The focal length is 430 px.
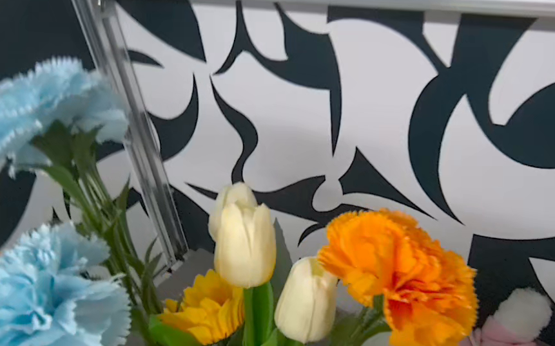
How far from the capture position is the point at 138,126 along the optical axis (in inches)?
25.99

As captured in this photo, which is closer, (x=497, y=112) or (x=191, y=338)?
(x=191, y=338)

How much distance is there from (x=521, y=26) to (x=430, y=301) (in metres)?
0.26

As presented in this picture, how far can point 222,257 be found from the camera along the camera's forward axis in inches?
8.83

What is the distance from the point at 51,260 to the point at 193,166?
0.50 m

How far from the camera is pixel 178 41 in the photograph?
55.3 cm

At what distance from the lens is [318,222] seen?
1.871 ft

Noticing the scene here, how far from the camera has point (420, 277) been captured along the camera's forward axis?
0.17 meters

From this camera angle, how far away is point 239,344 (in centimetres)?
25.9

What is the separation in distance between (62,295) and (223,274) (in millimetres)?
82

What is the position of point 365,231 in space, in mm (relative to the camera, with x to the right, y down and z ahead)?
(39, 25, 188)

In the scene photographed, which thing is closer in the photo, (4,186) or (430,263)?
(430,263)

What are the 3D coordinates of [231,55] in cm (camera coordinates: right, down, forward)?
(-5.1, -12.1, 51.6)

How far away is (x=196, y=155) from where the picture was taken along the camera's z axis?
2.114 ft

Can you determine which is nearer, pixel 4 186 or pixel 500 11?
pixel 500 11

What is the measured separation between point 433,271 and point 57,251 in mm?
149

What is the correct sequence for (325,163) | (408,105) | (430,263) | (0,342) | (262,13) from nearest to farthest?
(0,342) < (430,263) < (408,105) < (262,13) < (325,163)

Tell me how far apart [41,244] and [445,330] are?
0.16m

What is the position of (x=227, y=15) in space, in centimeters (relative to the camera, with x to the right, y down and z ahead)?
(-5.1, -15.5, 49.3)

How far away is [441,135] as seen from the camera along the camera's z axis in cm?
41.1

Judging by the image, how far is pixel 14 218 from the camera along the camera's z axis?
561 millimetres

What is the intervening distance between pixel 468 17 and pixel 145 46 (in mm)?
401

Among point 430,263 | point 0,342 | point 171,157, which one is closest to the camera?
point 0,342
